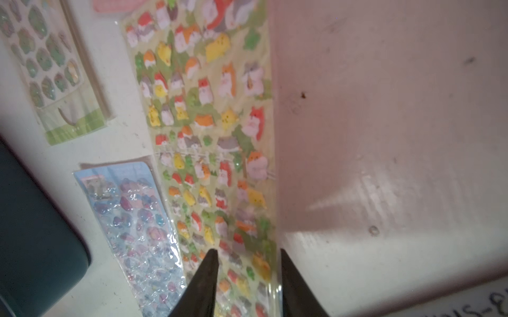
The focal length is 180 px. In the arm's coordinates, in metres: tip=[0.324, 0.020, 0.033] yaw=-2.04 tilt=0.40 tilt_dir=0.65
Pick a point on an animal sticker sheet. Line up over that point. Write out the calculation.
Animal sticker sheet: pixel (198, 44)
Where the gripper would land: (256, 237)
Offset right in the picture ≈ -0.032 m
Offset up in the picture ≈ 0.101 m
Picture right, in the arm's axes = (cos(yaw), sin(yaw)) = (cos(-2.04), sin(-2.04)) = (-0.452, -0.892)
Picture up, in the arm's axes = (-sin(yaw), cos(yaw)) = (0.892, -0.452)
Move = offset right * picture right + offset up * picture up = -0.032 * (-0.452, -0.892) + 0.101 * (0.892, -0.452) = (0.105, -0.017) m
New position = tip + move = (0.324, 0.020) + (0.105, -0.017) = (0.429, 0.003) m
Distance to move = sqrt(0.105^2 + (-0.017)^2) = 0.106 m
Lined up to begin with (within 0.02 m)? 0.106 >= 0.02, so no
